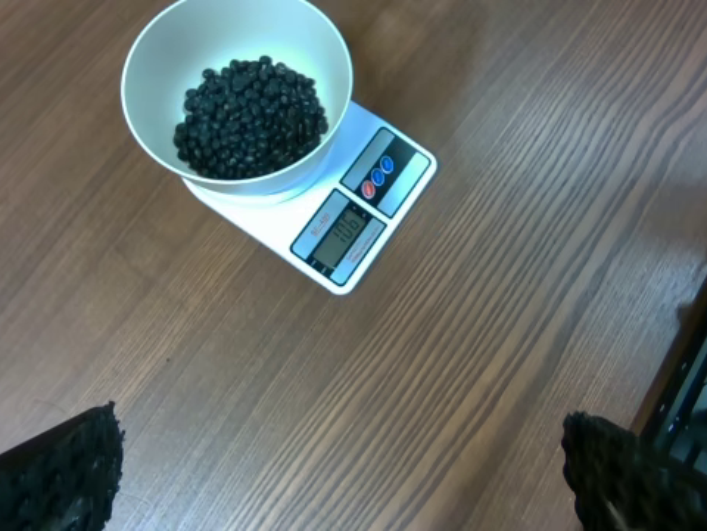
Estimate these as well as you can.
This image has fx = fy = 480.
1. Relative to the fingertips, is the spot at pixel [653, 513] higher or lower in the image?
The spot at pixel [653, 513] is lower in the image.
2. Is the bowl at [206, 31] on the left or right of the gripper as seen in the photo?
Should be left.
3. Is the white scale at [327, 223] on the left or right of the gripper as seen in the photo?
Should be left.
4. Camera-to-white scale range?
I'd say 40.3 cm.
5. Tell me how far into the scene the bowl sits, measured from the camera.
About 38.5 cm.
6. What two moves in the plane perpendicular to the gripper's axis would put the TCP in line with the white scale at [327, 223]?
Move the gripper 2.2 cm left and 7.2 cm down.
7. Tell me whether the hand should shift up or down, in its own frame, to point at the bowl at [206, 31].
For pointing at the bowl at [206, 31], the required vertical shift in the gripper frame is up.
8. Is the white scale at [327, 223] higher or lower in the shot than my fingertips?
The white scale at [327, 223] is higher in the shot.
